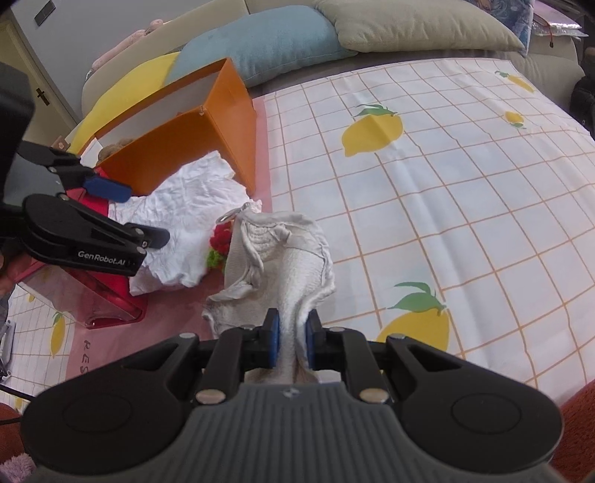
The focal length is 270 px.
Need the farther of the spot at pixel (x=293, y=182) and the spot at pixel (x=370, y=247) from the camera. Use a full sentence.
Between the spot at pixel (x=293, y=182) and the spot at pixel (x=370, y=247), the object deeper in the scene is the spot at pixel (x=293, y=182).
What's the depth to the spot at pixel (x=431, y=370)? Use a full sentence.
The camera's distance to the spot at pixel (x=431, y=370) comes out to 2.8 inches.
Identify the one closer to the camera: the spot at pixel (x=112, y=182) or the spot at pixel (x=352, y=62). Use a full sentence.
Out of the spot at pixel (x=112, y=182) and the spot at pixel (x=352, y=62), closest to the camera is the spot at pixel (x=112, y=182).
